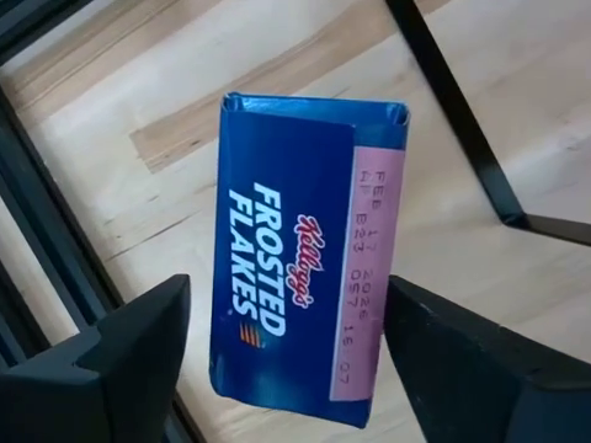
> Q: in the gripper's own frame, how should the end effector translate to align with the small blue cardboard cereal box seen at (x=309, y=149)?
Right by 0.1 centimeters; up by 4.2 centimeters
